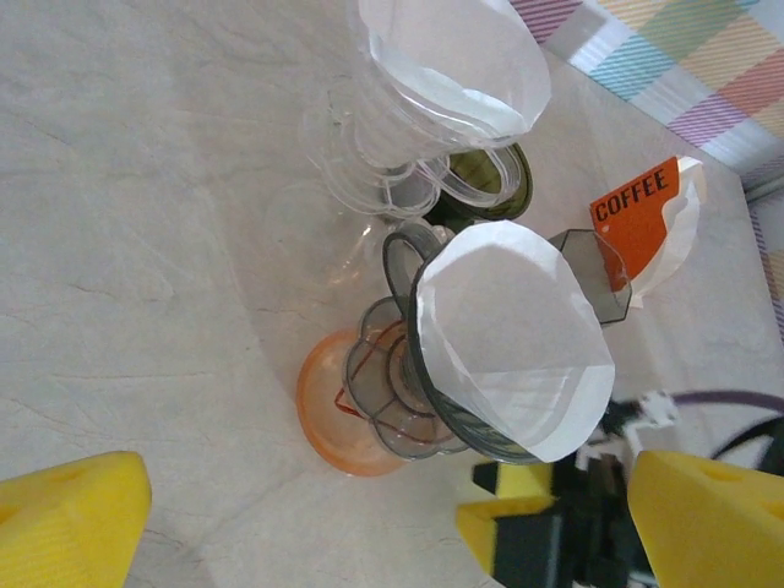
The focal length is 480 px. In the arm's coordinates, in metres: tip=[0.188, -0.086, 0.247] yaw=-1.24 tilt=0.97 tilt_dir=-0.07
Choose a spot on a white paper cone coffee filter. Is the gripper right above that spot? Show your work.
White paper cone coffee filter: pixel (516, 349)
Going straight down, the gripper lands at: (187, 495)
Gap right in the image ≈ 0.128 m
Gap up in the image ≈ 0.068 m
Image right, in the arm's axes = (cos(yaw), sin(yaw)) = (cos(-1.24), sin(-1.24)) = (0.325, -0.946)
Image up, in the arm's axes = (-sin(yaw), cos(yaw)) = (0.946, 0.325)
Move = gap right · image right + gap up · image up = 0.128 · (0.325, -0.946) + 0.068 · (0.946, 0.325) = (0.106, -0.099) m
Target = tip + move = (0.188, -0.086) + (0.106, -0.099) = (0.294, -0.185) m
Distance to move = √(0.106² + (-0.099)²) = 0.145 m
Lined up (within 0.02 m)? 0.145 ≥ 0.02, so no
